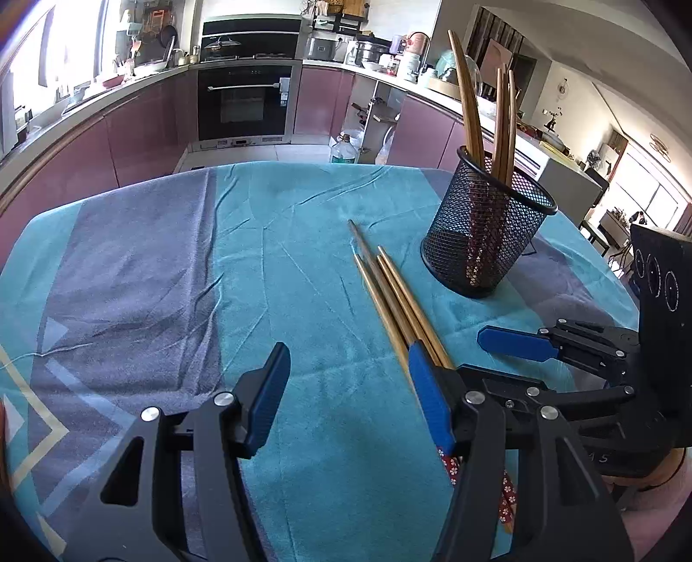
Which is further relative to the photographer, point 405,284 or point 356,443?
point 405,284

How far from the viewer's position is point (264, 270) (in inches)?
6.40

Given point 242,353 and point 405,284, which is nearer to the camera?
point 242,353

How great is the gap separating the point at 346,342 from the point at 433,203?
19.4cm

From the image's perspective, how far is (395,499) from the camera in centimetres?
8.7

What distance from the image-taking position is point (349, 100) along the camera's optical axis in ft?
5.358

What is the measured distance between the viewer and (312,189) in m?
0.236

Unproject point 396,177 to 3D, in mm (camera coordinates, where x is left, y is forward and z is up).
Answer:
(-56, 285, 115)

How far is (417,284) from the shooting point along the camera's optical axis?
18.2 cm

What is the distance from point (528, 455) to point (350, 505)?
7.7cm

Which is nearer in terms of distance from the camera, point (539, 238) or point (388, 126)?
point (539, 238)

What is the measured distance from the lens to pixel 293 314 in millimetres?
146

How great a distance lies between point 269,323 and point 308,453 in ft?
0.235

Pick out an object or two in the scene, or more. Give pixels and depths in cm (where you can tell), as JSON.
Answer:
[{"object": "oven", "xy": [245, 104], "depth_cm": 160.9}, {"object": "black mesh holder", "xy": [485, 234]}]

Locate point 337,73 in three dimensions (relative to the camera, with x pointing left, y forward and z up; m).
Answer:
(0.080, 1.611, 1.588)

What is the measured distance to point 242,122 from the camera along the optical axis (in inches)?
67.92

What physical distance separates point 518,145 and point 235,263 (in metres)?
0.755

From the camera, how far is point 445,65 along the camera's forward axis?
1074 millimetres
